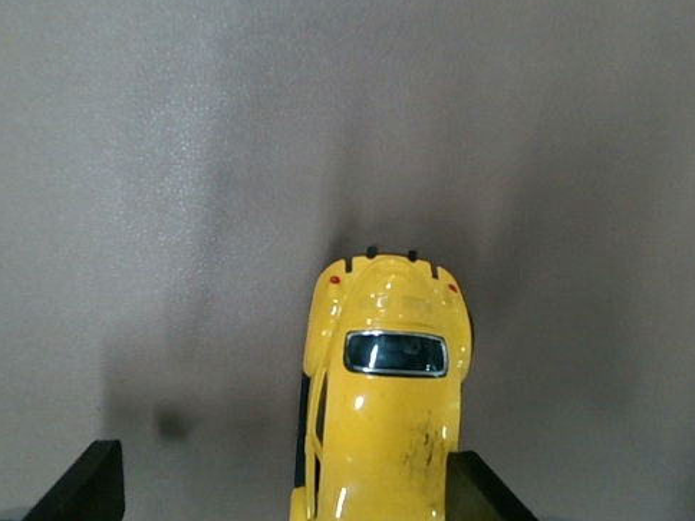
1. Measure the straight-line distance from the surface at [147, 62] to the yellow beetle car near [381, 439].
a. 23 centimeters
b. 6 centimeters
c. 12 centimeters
c. 12 centimeters
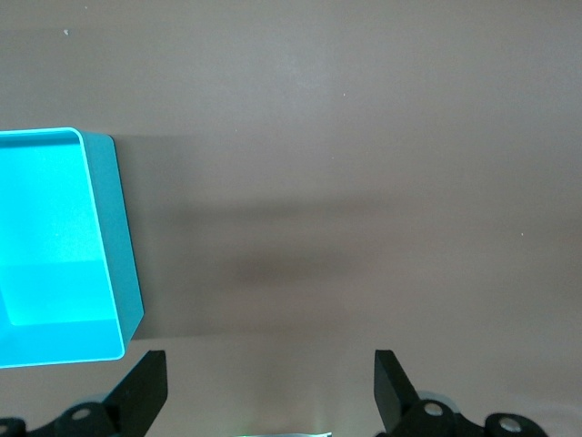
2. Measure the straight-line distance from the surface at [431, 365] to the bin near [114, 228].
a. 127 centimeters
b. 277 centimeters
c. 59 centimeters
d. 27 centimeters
c. 59 centimeters
